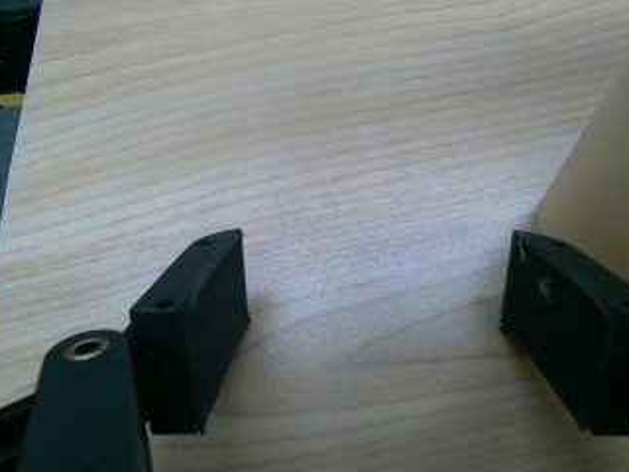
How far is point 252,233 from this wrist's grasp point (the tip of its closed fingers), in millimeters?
34

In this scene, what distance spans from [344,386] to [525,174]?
3.26 inches

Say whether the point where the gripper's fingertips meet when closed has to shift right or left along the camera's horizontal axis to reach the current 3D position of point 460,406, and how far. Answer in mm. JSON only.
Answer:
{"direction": "right", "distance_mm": 18}

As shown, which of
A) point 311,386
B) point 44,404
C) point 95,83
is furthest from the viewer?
point 95,83

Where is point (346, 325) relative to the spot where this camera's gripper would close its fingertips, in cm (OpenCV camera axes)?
(-0.7, 1.4, -0.9)

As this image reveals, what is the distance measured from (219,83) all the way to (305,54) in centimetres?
3.3

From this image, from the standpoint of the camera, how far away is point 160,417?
0.070 meters

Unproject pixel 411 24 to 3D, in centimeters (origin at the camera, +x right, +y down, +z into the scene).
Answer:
(3.8, -8.2, 16.3)

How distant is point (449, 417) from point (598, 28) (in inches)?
6.31

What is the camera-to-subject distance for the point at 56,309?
0.358 feet

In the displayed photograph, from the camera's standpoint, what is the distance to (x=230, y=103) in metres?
0.144

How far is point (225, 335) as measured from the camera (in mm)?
81

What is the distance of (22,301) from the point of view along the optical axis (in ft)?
0.363

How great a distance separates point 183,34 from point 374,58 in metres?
0.073

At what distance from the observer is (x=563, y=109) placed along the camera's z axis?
0.455ft

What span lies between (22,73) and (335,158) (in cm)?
120.9

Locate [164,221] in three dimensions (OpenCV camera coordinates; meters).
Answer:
(-0.042, -0.004, 0.121)

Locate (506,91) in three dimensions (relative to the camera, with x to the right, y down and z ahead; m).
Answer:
(0.066, -0.050, 0.144)

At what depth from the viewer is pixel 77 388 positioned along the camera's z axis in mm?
56

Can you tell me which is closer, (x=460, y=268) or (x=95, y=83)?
(x=460, y=268)

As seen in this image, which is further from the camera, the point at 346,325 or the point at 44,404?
the point at 346,325

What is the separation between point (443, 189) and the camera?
0.405 ft

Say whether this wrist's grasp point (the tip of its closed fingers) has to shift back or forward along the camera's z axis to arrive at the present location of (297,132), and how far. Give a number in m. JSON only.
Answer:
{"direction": "forward", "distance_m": 0.024}

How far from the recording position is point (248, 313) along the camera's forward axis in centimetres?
10.7

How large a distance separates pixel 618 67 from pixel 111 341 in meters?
0.181

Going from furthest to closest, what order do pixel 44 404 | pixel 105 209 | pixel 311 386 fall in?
pixel 105 209 > pixel 311 386 > pixel 44 404

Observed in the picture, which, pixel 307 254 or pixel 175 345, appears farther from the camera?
pixel 307 254
